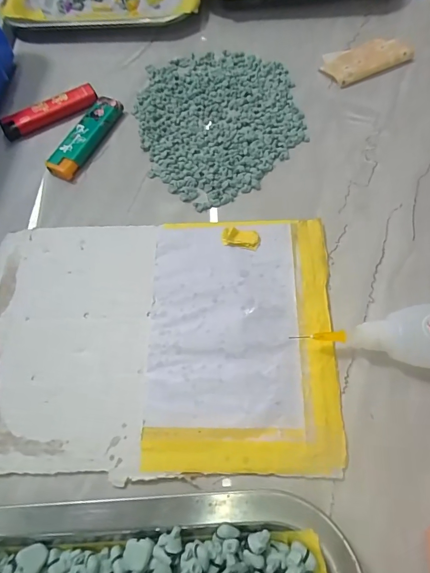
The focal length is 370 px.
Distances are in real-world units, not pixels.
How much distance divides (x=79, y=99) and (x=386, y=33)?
274mm

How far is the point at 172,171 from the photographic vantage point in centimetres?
27.5

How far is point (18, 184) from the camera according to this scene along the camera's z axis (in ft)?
1.065

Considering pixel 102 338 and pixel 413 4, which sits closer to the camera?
pixel 102 338

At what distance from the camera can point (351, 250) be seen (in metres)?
0.244

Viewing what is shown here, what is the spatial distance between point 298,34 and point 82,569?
422 mm

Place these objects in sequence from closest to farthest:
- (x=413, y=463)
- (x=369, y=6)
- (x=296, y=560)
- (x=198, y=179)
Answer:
1. (x=296, y=560)
2. (x=413, y=463)
3. (x=198, y=179)
4. (x=369, y=6)

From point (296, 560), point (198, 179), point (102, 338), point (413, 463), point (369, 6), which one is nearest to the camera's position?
point (296, 560)

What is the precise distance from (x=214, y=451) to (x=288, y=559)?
2.23 inches

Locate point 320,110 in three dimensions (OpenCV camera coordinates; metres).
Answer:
(0.084, -0.140, 0.296)

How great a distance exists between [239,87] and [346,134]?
0.096 metres

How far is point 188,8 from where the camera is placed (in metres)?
0.347

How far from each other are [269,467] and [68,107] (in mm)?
304

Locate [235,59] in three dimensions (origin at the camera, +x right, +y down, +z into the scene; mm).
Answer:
(18, -197, 324)

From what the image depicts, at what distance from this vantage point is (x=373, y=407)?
0.668ft

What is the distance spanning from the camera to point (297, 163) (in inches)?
10.90

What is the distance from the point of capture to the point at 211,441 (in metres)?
0.198

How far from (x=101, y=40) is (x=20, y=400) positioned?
0.328 m

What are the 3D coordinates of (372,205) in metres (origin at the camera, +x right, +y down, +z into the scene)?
(0.109, -0.057, 0.259)

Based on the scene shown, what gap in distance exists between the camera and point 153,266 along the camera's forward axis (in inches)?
9.52

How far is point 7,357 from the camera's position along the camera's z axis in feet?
0.740

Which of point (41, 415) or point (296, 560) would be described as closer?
point (296, 560)

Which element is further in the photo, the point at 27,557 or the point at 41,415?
the point at 41,415
